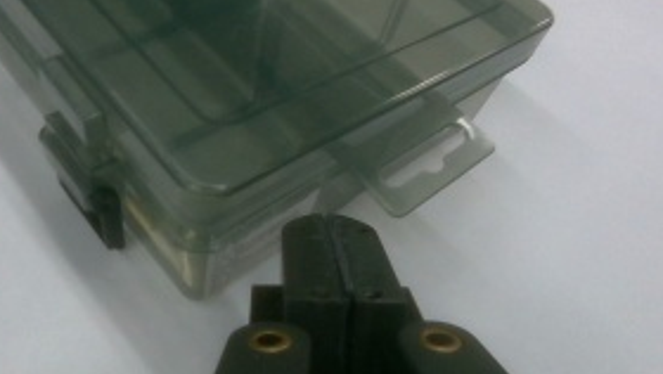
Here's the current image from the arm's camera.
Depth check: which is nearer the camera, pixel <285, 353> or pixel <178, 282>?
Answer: pixel <285, 353>
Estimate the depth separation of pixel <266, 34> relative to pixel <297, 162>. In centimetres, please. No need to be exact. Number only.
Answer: 5
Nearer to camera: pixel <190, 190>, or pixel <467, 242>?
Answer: pixel <190, 190>
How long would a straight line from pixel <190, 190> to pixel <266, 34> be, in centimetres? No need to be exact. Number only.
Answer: 8
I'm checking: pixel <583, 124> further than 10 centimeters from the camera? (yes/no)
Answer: yes
